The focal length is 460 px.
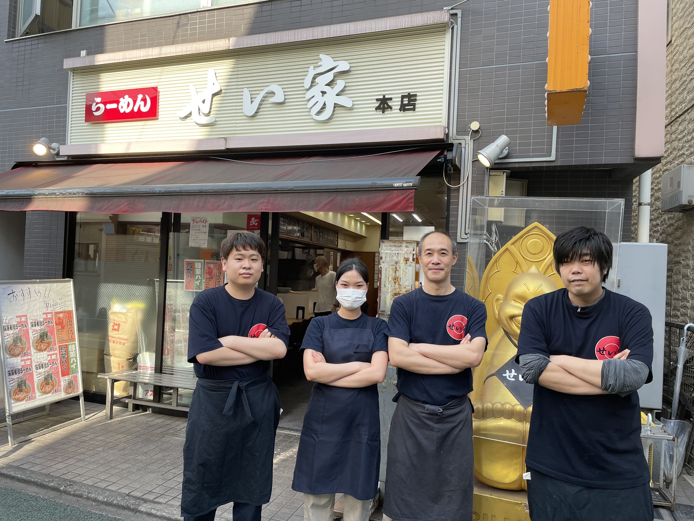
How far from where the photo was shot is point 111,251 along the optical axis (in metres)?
6.34

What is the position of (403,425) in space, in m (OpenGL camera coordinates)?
(0.32, -0.94, -2.60)

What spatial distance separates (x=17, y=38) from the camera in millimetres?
6867

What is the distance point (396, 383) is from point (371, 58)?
3572 mm

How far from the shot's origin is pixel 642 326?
2068 mm

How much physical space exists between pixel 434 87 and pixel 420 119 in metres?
0.38

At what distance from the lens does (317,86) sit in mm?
5293

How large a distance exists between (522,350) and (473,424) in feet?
3.57

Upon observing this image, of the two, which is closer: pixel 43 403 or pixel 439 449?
pixel 439 449

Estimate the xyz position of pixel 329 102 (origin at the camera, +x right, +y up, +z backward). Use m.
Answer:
(-0.20, 1.81, -5.23)

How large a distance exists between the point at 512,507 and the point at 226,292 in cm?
231

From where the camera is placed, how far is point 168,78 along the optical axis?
592cm

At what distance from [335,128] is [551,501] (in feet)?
13.7

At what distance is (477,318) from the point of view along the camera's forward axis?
2604 mm

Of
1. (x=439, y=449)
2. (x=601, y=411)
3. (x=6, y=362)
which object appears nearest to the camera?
(x=601, y=411)

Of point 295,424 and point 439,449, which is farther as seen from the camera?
point 295,424

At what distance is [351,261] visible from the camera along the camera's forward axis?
285 centimetres

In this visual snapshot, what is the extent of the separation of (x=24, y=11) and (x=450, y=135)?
691 centimetres

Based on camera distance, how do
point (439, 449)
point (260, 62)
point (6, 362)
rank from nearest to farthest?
point (439, 449) < point (6, 362) < point (260, 62)

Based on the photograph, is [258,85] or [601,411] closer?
[601,411]

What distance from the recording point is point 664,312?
15.0 ft

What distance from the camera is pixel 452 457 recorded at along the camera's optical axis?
99.1 inches

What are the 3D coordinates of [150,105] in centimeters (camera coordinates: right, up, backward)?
(-256, 201, -594)
